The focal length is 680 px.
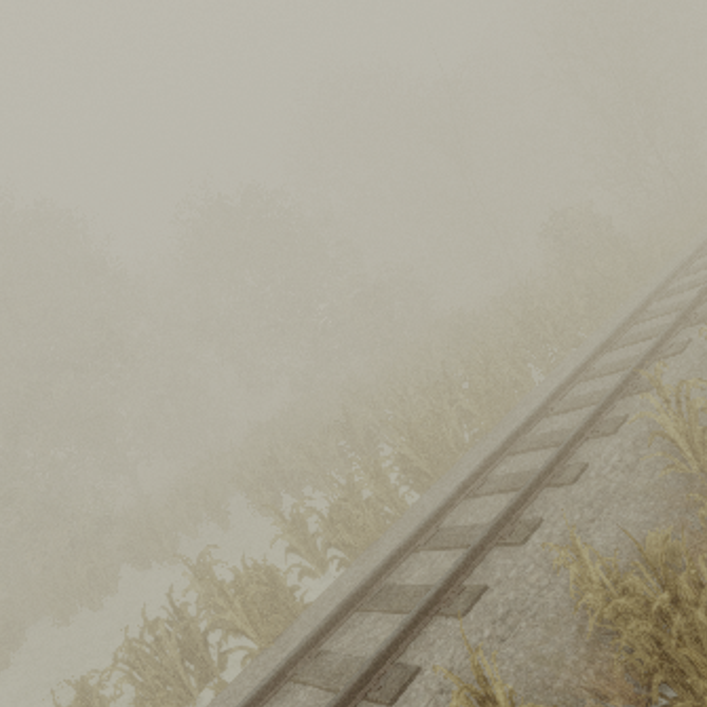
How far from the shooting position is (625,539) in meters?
7.00

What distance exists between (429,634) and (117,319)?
2818 centimetres

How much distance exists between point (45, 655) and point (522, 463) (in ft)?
56.0

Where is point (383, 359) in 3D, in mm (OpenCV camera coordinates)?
(1138, 275, 25589)

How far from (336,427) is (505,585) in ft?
33.8

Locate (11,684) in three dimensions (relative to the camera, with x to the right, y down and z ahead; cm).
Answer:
(-979, 952, 1916)

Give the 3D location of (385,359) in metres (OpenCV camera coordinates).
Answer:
(1.21, 0.27, 25.49)

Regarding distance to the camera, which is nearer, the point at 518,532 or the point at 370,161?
the point at 518,532

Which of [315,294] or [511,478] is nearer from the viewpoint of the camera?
[511,478]

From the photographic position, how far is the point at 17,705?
668 inches

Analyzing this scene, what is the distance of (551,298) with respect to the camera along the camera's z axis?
18306mm

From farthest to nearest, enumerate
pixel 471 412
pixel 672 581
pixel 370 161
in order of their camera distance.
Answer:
pixel 370 161 → pixel 471 412 → pixel 672 581

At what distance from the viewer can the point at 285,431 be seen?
23182 mm

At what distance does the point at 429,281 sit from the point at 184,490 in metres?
23.0

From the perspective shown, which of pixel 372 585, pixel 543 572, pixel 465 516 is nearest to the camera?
pixel 543 572

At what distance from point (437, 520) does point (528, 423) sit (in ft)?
8.69

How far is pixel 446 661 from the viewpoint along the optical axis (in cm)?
647

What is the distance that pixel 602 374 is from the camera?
38.7 ft

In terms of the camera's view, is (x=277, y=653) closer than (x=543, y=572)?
No

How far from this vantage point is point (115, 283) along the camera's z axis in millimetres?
31003

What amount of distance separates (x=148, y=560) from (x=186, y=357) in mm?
13734
